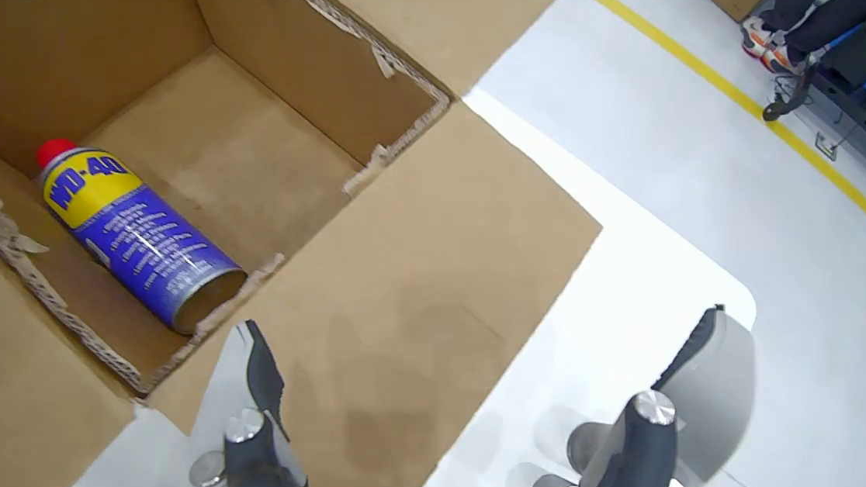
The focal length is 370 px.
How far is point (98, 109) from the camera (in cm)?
32.1
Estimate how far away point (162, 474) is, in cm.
28.3
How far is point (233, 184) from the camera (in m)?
0.34
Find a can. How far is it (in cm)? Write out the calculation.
Position in the image: (162, 260)
Edges: (101, 262), (159, 196)
Apparent span = √((159 − 101)² + (262 − 196)²) = 88 px
Real span ≈ 6.3 cm
Depth = focal length × real span / apparent span = 370 × 6.3 / 88 = 26.5 cm
